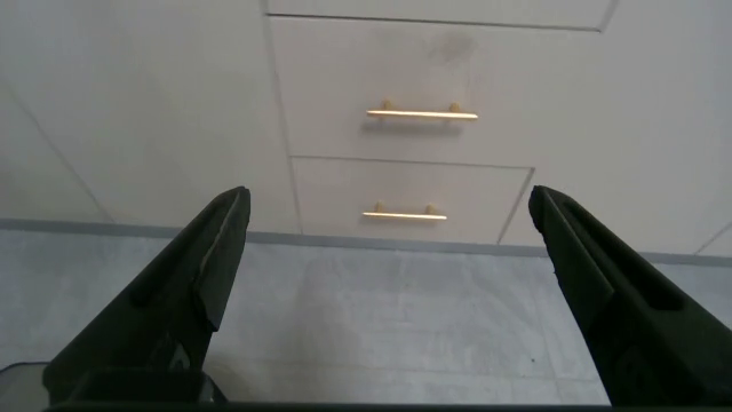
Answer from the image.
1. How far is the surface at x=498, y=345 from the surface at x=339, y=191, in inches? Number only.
16
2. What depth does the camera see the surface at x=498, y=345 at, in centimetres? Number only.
67
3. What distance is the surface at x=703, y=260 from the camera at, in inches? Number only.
31
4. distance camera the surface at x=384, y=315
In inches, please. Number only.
28
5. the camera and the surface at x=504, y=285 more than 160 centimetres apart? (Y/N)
N
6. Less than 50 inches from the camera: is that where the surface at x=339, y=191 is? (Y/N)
Y
